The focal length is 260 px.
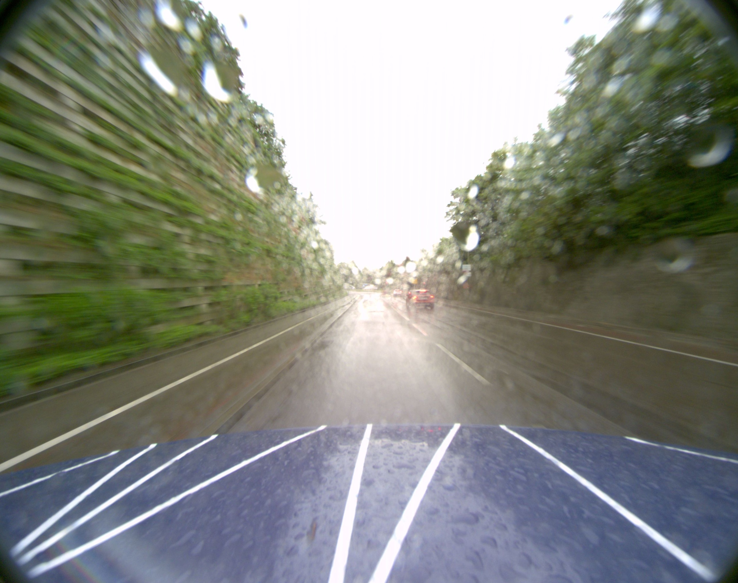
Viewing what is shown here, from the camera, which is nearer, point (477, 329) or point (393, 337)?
point (393, 337)

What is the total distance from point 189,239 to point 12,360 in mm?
5775

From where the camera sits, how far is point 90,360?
15.8 ft

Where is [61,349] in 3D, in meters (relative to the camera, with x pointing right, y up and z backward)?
(-4.96, -0.89, -4.16)

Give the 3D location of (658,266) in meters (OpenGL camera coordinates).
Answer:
(8.63, 0.83, -7.77)

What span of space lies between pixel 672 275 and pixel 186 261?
1476cm

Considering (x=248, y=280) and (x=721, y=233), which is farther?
(x=248, y=280)

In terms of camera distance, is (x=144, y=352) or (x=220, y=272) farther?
(x=220, y=272)

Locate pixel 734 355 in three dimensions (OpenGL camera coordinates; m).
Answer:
(7.69, -1.30, -5.48)

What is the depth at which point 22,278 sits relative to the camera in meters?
4.63

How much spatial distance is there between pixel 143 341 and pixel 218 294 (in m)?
4.78

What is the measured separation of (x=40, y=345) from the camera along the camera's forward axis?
3984mm

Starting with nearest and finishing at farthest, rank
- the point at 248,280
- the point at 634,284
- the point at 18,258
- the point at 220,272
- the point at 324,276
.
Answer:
the point at 18,258 → the point at 634,284 → the point at 220,272 → the point at 248,280 → the point at 324,276

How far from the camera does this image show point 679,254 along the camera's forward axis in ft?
23.8

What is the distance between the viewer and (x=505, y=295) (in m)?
17.6

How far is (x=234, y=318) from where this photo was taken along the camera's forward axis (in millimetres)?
9660

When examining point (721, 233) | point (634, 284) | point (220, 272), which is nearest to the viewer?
point (721, 233)

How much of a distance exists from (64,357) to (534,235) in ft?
51.6

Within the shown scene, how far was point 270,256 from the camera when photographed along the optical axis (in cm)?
1675

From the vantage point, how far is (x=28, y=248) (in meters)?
4.57

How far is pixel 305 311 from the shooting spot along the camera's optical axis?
1782 cm

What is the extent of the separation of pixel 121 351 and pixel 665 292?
13449mm

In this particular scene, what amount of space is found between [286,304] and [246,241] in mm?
4344
